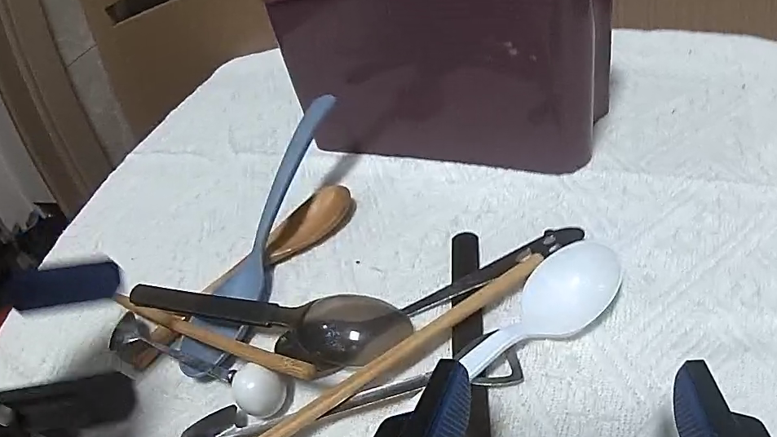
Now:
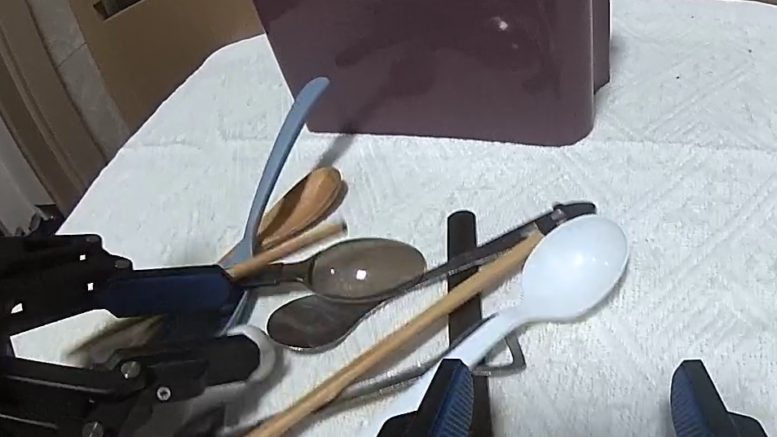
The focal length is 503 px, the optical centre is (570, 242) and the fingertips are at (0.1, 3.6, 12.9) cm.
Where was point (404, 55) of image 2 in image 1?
[412, 80]
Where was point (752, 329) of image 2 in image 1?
[734, 350]
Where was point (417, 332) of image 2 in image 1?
[421, 344]
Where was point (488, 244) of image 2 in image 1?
[490, 266]
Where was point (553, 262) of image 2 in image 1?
[551, 283]
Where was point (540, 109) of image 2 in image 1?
[541, 138]
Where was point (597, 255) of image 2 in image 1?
[592, 277]
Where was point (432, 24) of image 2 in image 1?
[441, 53]
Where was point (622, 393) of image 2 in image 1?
[612, 406]
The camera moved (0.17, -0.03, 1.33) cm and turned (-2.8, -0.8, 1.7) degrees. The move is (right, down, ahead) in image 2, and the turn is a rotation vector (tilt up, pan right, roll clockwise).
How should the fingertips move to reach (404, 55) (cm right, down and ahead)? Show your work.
Match in image 1: (412, 80)
Lens distortion: too large to triangulate
Depth by eye ≈ 21.6 cm
Right of the camera ≈ -7.8 cm
Down from the camera ≈ -8.8 cm
From the fingertips = (right, down, depth) - fingertips = (-7.8, -8.8, 21.6) - (0.1, 3.6, 12.9) = (-7.9, -12.4, 8.7) cm
If I closed now, would that point be between the fingertips? no
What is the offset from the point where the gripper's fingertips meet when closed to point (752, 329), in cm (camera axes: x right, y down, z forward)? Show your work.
Match in image 1: (734, 350)
Lens distortion: small
Without the rotation = (734, 350) rotated by (2.8, 0.8, -1.7) degrees = (743, 320)
Parallax in x = 743 - 752 = -9 px, too small to triangulate
Depth by eye ≈ 16.3 cm
Right of the camera ≈ 6.2 cm
Down from the camera ≈ 3.0 cm
From the fingertips = (right, down, depth) - fingertips = (6.2, 3.0, 16.3) - (0.1, 3.6, 12.9) = (6.1, -0.6, 3.4) cm
If I closed now, would that point be between the fingertips? no
